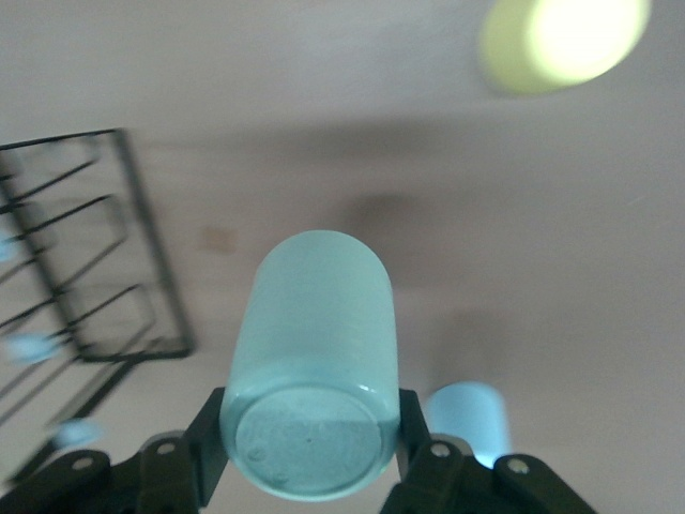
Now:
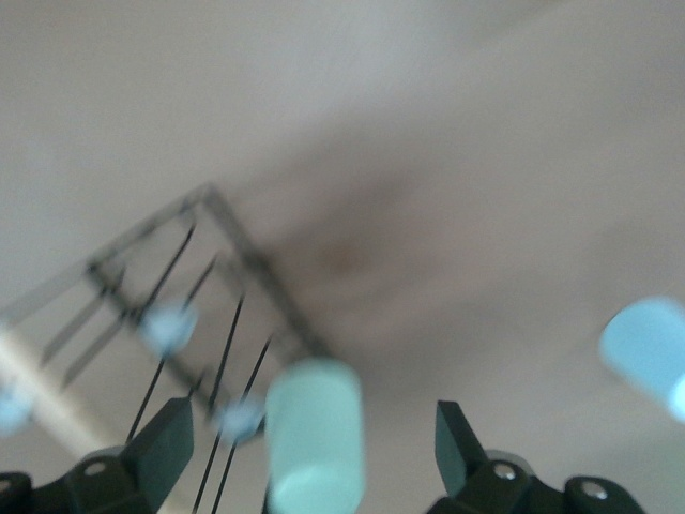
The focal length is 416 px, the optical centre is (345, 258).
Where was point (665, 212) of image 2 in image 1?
[515, 317]
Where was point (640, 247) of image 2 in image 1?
[485, 338]
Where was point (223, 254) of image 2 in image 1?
[114, 192]
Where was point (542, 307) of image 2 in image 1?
hidden
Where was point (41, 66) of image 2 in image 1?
out of view
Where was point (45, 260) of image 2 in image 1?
out of view
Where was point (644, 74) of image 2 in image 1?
[536, 192]
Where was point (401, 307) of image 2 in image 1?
hidden
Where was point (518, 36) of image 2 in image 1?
[439, 112]
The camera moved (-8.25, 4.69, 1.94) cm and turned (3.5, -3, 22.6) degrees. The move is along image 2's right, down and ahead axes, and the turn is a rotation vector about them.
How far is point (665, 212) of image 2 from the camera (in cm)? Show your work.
Same point in image 1: (515, 317)
Lens distortion: small
With the camera's turn undone = (515, 317) rotated by (-3.5, 3, -22.6) degrees = (557, 268)
Parallax in x = 557 - 665 = -108 px
Pixels from centre = 557 - 345 = 212 px
Depth = (focal length * move right - pixels from centre * move ahead) / parallax = (416 * (-8.25) - 212 * 1.94) / (-108) = (-3432 - 411.28) / (-108) = -3843.28 / (-108) = 35.6 cm
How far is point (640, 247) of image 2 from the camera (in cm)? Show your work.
Same point in image 1: (485, 338)
Lens distortion: small
With the camera's turn undone = (485, 338) rotated by (-3.5, 3, -22.6) degrees = (536, 299)
Parallax in x = 536 - 640 = -104 px
Pixels from centre = 536 - 345 = 191 px
Depth = (focal length * move right - pixels from centre * move ahead) / parallax = (416 * (-8.25) - 191 * 1.94) / (-104) = (-3432 - 370.54) / (-104) = -3802.54 / (-104) = 36.6 cm
